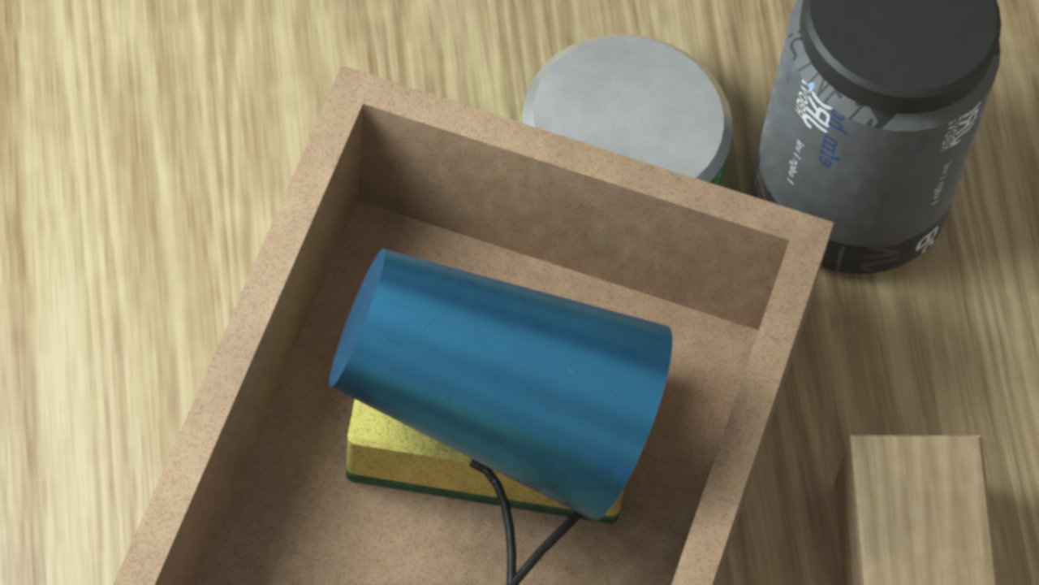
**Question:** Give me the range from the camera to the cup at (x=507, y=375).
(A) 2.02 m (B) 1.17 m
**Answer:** B

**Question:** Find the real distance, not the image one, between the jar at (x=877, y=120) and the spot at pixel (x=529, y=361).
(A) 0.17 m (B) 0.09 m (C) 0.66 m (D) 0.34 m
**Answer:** A

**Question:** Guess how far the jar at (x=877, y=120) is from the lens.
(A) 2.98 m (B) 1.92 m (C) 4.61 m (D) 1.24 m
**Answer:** D

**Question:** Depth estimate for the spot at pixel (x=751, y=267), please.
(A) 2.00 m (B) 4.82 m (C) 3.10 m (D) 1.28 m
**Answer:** D

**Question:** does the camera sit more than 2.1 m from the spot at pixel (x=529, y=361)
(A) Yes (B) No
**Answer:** B

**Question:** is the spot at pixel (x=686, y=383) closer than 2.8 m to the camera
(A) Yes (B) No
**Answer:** A

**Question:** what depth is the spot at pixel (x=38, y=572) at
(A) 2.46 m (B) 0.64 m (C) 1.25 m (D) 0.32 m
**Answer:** C

